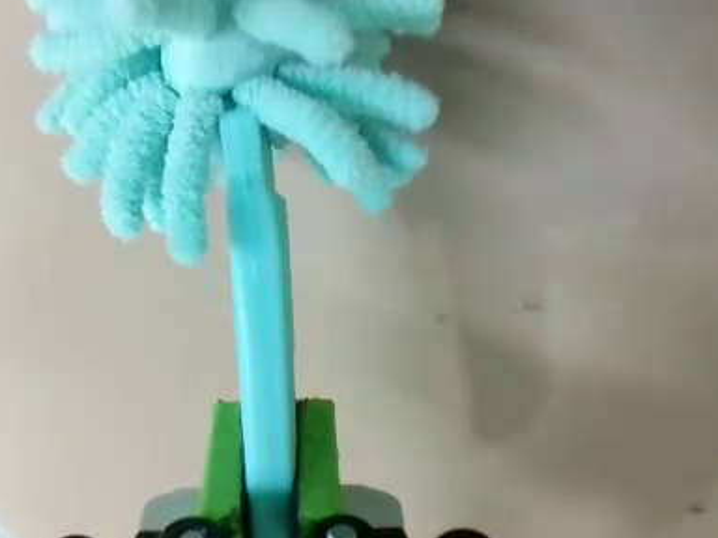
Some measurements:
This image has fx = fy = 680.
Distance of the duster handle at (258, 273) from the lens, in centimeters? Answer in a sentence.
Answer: The duster handle at (258, 273) lies at roughly 10.7 centimeters from the camera.
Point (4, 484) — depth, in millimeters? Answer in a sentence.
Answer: The range from the camera to point (4, 484) is 340 millimeters.
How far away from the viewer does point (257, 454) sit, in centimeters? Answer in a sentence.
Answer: Seen from the camera, point (257, 454) lies at a depth of 11.2 centimeters.
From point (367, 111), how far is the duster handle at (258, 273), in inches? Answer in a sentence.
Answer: In the real scene, point (367, 111) and the duster handle at (258, 273) are separated by 1.3 inches, point to point.
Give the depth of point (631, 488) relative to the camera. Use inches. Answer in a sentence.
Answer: Point (631, 488) appears at a camera distance of 7.2 inches.
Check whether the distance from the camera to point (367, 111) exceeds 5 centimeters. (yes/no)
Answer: Yes
